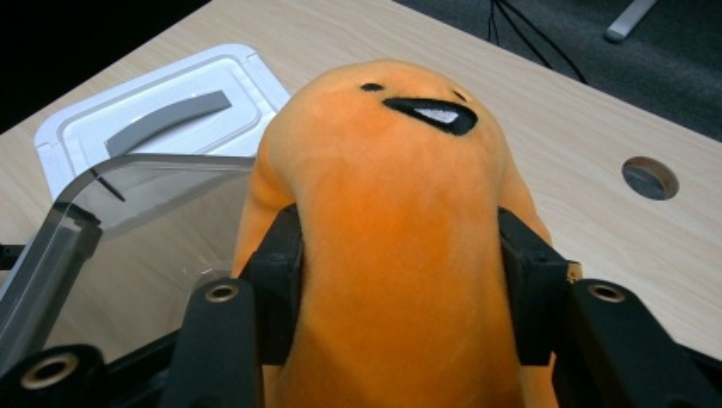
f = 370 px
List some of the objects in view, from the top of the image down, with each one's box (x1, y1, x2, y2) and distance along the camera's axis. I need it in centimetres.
1. white plastic lid: [34, 44, 289, 199]; 38.0 cm
2. clear plastic container: [0, 155, 254, 372]; 31.0 cm

